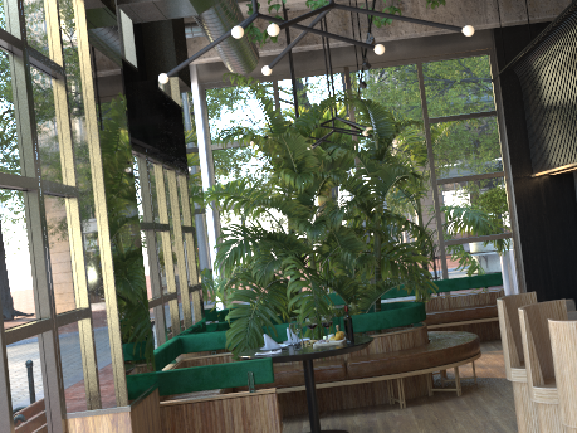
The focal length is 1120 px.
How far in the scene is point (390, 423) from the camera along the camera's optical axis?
30.6 ft

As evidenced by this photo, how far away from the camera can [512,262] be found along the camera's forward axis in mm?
14663

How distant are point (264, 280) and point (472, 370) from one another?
9.14 ft

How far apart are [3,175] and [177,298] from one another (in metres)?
4.81

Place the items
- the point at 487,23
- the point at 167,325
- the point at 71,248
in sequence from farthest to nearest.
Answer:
the point at 487,23, the point at 167,325, the point at 71,248

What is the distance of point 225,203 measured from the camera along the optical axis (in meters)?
11.6

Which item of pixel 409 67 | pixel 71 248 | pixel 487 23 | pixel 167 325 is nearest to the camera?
pixel 71 248

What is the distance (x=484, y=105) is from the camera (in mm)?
14706

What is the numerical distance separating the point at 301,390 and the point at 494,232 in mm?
5195

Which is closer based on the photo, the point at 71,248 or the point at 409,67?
the point at 71,248

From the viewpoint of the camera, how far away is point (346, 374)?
991 cm

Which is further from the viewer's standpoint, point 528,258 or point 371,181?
point 528,258

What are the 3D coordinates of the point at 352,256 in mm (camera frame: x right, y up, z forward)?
(600, -366, 10421)

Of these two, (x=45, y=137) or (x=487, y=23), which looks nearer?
(x=45, y=137)

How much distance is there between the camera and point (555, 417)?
5.74m

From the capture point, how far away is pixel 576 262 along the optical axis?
14.4 metres

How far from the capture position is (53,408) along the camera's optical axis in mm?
6518

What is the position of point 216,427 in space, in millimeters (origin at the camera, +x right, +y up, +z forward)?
(-475, -1405, 7547)

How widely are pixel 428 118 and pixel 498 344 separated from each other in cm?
308

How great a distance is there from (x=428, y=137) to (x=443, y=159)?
351 millimetres

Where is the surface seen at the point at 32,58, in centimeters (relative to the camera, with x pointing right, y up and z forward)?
(-152, 93, 662)

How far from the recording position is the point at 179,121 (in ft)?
34.8

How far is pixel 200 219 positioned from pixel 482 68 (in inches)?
212
